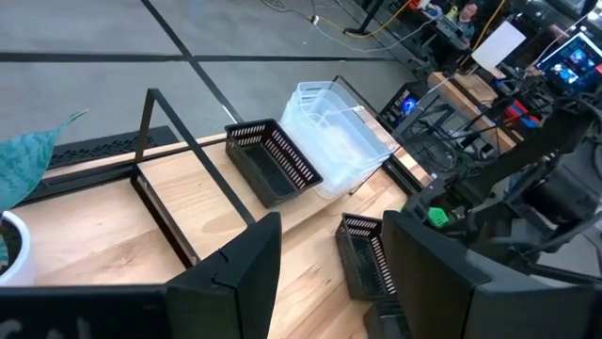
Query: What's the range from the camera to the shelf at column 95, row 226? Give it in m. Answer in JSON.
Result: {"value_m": 0.397}
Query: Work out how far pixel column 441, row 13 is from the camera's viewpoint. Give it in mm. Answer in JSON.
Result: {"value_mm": 4380}
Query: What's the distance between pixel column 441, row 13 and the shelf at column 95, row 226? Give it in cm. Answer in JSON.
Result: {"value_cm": 516.3}
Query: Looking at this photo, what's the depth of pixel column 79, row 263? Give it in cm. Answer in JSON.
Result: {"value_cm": 36.3}
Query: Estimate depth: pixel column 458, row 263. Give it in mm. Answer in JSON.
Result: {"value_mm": 66}
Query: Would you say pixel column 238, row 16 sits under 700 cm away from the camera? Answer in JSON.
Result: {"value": true}
